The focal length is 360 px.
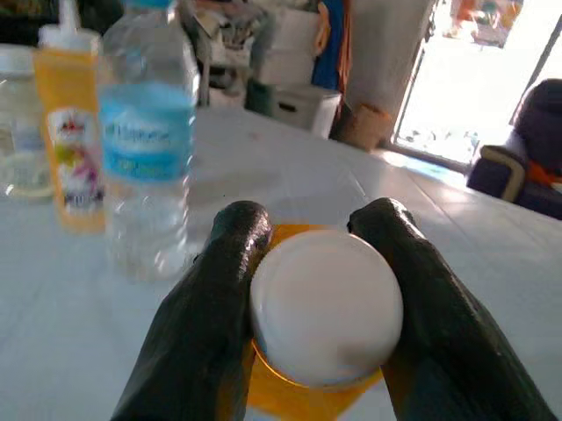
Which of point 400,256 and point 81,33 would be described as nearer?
point 400,256

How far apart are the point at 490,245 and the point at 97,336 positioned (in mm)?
436

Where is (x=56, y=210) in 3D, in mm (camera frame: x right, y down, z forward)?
(-185, 4, 292)

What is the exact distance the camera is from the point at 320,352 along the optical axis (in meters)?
0.061

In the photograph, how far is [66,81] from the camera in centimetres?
26.4

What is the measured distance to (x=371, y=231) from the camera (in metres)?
0.083

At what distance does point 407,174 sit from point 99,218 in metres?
0.484

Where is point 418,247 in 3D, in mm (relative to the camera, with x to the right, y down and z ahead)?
(29, 9, 74)

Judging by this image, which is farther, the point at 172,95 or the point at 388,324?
the point at 172,95

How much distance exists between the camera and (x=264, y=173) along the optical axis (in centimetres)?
52.8

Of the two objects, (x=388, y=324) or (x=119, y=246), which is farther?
(x=119, y=246)

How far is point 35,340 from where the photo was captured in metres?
0.196

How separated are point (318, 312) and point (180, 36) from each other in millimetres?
213

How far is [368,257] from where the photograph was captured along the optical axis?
69mm

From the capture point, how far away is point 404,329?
0.065 metres

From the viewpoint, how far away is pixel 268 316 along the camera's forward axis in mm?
63

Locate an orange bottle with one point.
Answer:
[299,387]
